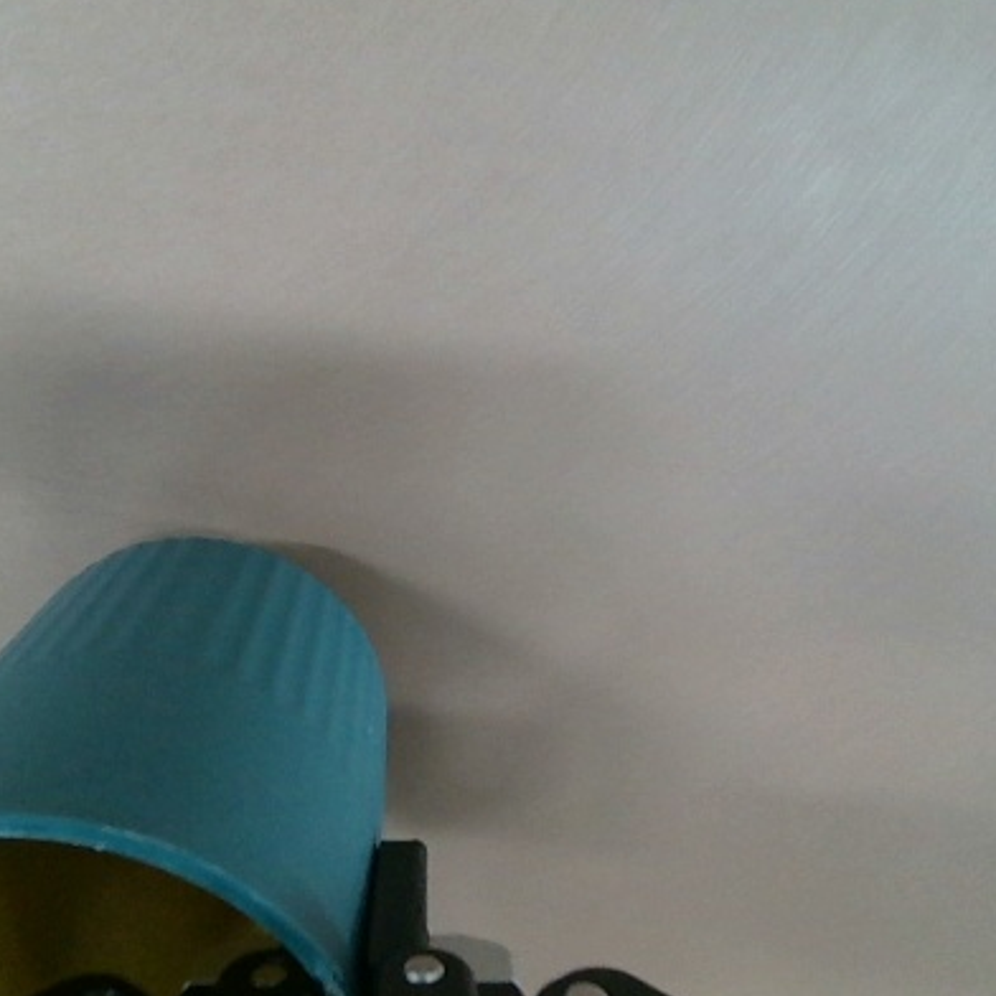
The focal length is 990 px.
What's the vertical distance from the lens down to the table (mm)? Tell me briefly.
It's 193 mm up.
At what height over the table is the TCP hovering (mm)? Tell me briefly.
The drop is 51 mm.
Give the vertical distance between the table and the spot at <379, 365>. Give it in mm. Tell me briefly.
Its height is 0 mm.
